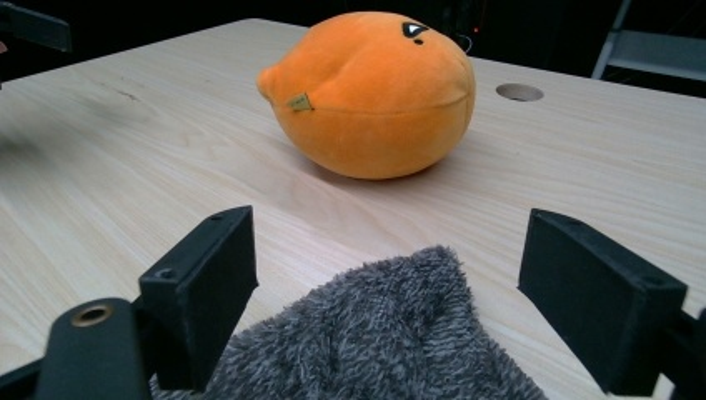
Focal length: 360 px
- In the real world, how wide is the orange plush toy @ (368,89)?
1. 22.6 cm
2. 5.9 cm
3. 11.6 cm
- 3. 11.6 cm
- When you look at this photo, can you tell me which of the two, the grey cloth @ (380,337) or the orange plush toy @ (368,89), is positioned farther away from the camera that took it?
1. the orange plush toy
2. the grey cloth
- 1. the orange plush toy
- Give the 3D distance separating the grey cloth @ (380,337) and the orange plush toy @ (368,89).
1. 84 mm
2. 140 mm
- 2. 140 mm
